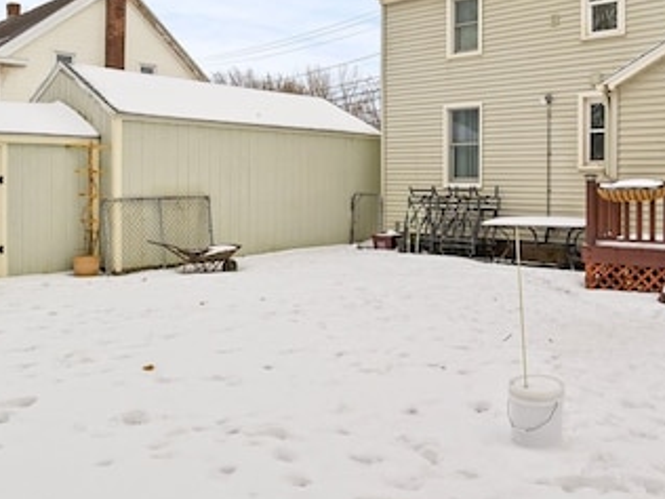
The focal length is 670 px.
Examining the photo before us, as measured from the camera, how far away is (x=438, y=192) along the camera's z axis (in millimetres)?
13114

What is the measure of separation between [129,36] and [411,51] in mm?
10748

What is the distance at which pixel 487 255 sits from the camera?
12168mm

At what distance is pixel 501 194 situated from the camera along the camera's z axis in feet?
40.0

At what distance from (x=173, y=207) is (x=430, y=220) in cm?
484

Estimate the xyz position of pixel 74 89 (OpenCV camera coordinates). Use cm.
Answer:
(-437, -275, 1162)

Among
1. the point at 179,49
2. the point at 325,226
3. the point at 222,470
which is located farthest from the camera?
the point at 179,49

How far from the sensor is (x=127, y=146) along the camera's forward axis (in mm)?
10946

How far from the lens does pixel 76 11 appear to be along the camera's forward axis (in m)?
19.4

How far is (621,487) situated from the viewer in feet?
10.4

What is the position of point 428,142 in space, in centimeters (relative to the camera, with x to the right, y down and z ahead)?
(194, -217, 1330)

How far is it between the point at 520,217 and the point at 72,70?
8171 mm

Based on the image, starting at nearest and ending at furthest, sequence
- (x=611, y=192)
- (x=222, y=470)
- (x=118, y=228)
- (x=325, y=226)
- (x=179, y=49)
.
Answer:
(x=222, y=470)
(x=611, y=192)
(x=118, y=228)
(x=325, y=226)
(x=179, y=49)

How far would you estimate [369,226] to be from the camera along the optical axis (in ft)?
49.5

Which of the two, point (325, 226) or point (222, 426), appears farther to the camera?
point (325, 226)

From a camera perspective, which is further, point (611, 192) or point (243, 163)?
point (243, 163)

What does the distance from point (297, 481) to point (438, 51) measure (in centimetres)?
1125

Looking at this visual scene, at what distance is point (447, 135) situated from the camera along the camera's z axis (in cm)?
1300

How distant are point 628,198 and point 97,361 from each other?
258 inches

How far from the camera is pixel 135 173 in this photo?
1108cm

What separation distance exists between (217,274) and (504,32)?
6801 mm

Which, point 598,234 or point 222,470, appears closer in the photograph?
point 222,470

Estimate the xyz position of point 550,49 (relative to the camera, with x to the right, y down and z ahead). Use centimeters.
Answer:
(386, -354, 1147)
